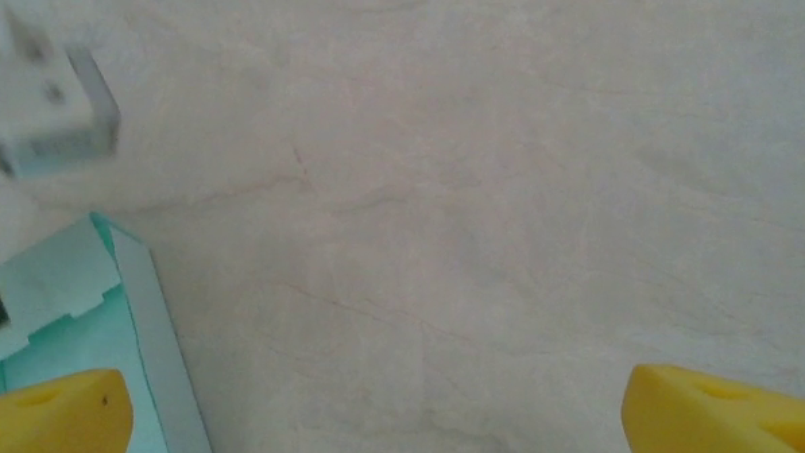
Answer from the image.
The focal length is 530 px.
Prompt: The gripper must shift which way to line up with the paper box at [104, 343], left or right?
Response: left

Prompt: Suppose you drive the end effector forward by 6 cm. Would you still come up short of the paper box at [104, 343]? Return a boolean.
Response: True

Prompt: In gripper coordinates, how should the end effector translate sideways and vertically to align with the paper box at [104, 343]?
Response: 14.2 cm to the left, then 12.2 cm down

